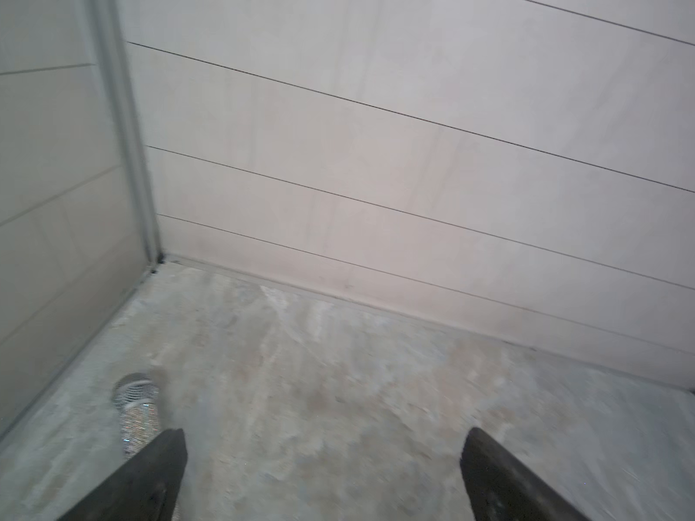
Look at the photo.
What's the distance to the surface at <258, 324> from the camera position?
471 mm.
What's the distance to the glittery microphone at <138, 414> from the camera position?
309 mm.
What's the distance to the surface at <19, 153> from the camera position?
281 mm.
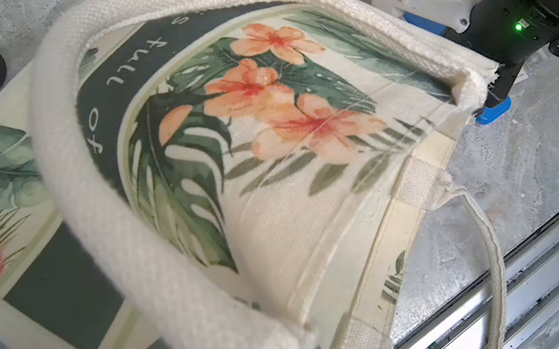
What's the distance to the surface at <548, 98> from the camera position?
441 mm.
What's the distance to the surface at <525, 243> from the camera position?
412 mm.
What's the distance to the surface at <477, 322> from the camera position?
376 mm.
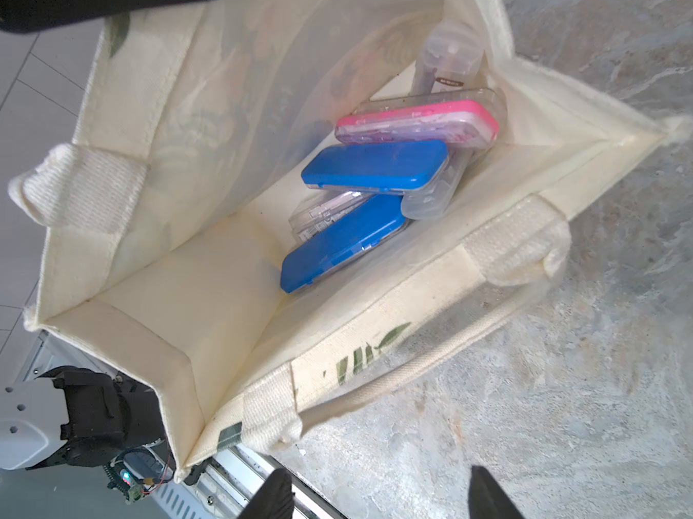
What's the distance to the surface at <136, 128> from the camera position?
160 mm.
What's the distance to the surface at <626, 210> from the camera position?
328 mm.
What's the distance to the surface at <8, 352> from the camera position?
622 mm.
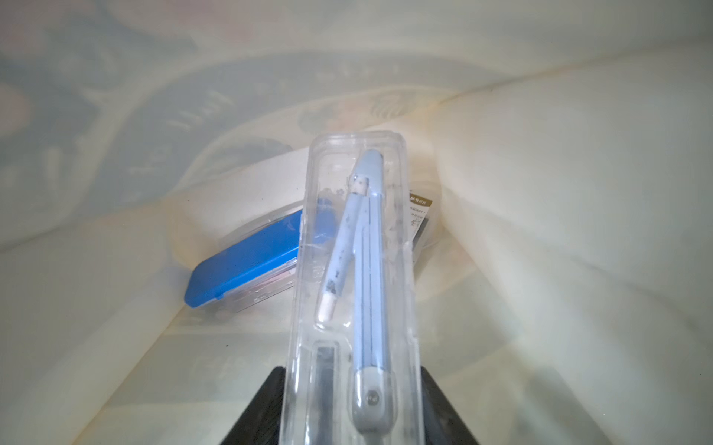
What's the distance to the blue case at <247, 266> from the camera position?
212 mm.
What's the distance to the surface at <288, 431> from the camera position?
65 mm.
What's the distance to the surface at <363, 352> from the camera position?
75 mm.
